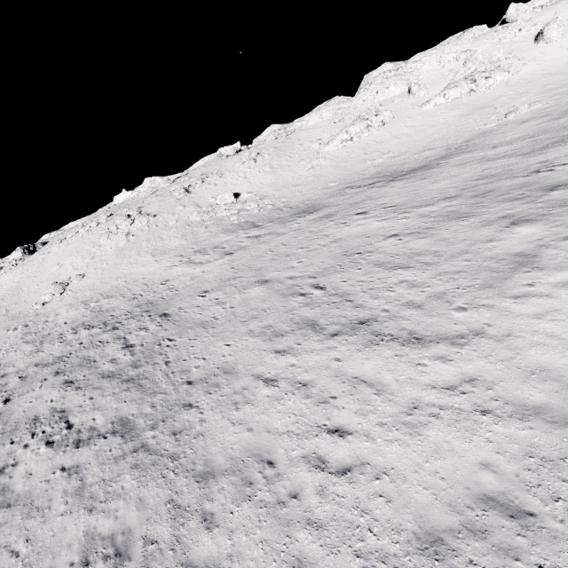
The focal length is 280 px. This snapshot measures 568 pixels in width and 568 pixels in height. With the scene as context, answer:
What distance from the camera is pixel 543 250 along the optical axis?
11789 millimetres

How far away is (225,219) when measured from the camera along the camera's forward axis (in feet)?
110

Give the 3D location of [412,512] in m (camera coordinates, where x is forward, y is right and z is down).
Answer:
(6.34, 2.86, 5.10)

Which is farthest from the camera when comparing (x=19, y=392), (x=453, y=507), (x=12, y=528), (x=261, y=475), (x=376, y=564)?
(x=19, y=392)

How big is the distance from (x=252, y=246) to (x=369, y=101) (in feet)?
150

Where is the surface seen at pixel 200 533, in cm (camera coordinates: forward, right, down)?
(709, -209, 624)

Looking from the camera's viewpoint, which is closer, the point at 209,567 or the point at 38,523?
the point at 209,567

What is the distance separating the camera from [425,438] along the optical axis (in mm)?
7523

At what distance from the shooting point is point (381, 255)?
52.2 feet

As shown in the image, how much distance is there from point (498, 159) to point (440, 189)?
6.11m

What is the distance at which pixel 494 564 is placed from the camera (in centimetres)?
532

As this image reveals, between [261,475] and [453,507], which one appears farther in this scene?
[261,475]

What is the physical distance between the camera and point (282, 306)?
1463 centimetres

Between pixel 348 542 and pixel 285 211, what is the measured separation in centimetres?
2828

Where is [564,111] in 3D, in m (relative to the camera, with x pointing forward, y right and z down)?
(27.72, 27.42, -16.85)

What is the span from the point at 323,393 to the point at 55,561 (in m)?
8.39

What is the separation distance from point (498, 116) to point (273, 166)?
28.8 m

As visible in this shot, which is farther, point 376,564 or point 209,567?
point 209,567

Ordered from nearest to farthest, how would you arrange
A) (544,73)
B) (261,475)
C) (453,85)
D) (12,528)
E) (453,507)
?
(453,507) → (261,475) → (12,528) → (544,73) → (453,85)

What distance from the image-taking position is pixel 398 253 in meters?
15.5

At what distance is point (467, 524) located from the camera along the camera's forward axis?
5906 millimetres

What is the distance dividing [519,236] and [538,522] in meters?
11.7

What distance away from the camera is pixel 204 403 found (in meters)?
10.7
